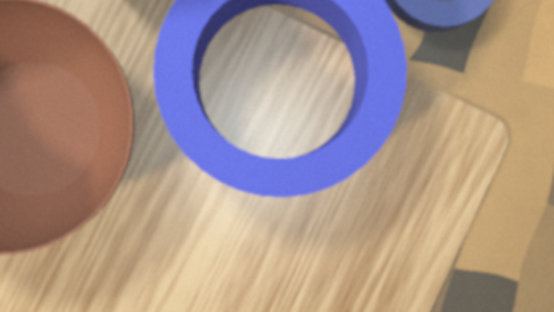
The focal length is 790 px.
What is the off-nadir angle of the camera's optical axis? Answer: 2°
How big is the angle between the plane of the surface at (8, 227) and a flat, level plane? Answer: 59°
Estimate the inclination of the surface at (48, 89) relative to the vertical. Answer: 90°
